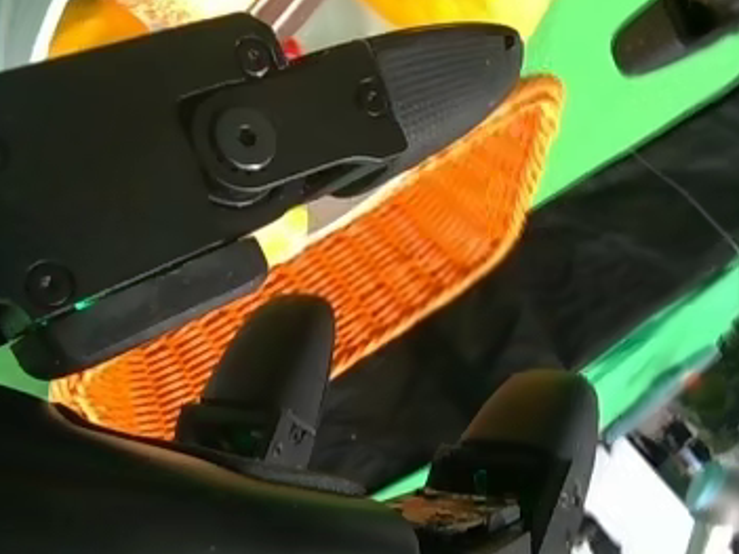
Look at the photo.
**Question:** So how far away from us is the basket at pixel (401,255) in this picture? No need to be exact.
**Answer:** 54 cm

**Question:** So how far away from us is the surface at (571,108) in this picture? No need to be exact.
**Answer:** 65 cm

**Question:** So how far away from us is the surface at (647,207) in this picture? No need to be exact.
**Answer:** 118 cm

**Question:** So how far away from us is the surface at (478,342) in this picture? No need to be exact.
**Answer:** 111 cm

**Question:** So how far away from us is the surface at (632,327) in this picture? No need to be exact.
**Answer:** 111 cm

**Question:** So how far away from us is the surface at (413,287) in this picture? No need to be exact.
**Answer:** 54 cm

